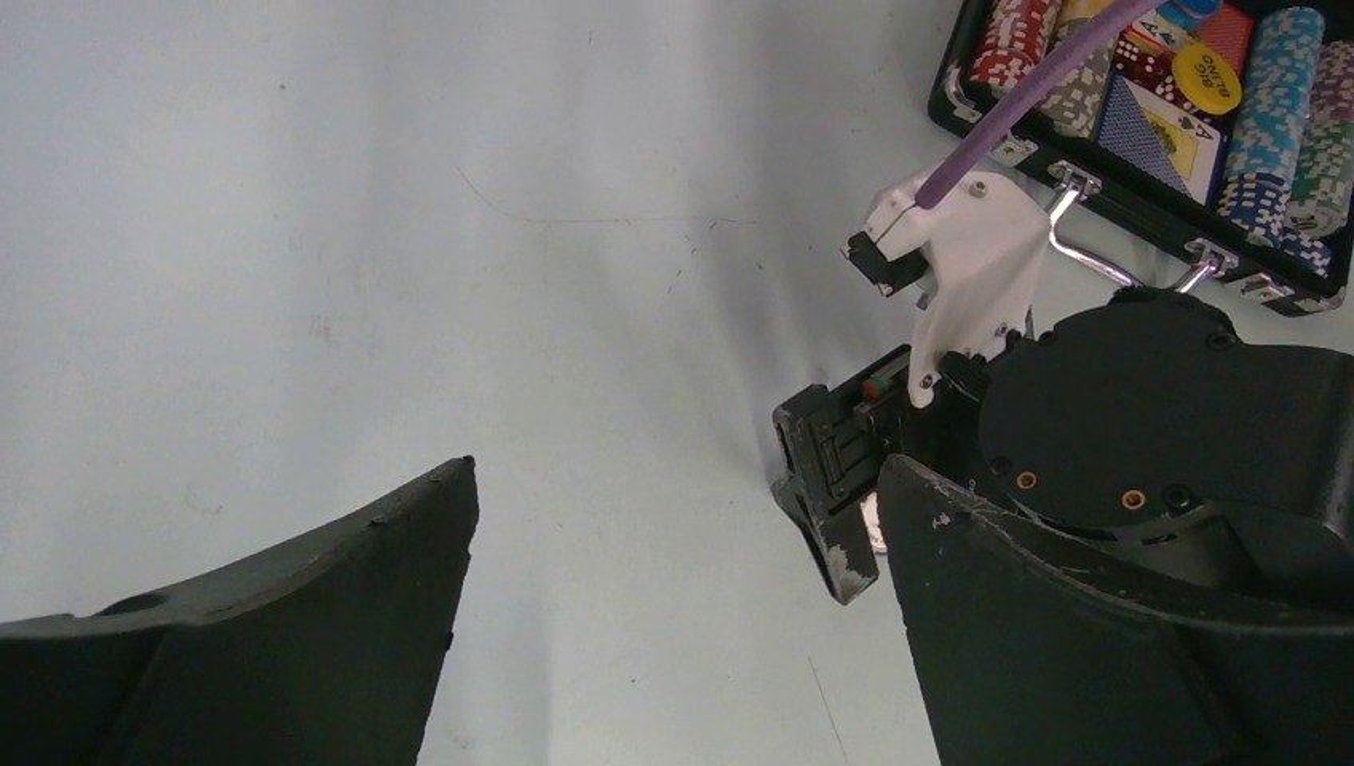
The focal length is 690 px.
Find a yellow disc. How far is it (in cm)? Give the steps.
Position in the image: (1206, 75)
Edges: (1179, 53), (1234, 107)
Span in pixels = sqrt((1234 - 1179)**2 + (107 - 53)**2) = 77 px
True span ~ 4.9 cm
Distance from the camera = focal length * true span / span in pixels = 690 * 4.9 / 77 = 43.9 cm
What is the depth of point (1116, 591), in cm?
7.4
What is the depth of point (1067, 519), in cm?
14.4
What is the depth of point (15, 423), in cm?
29.3
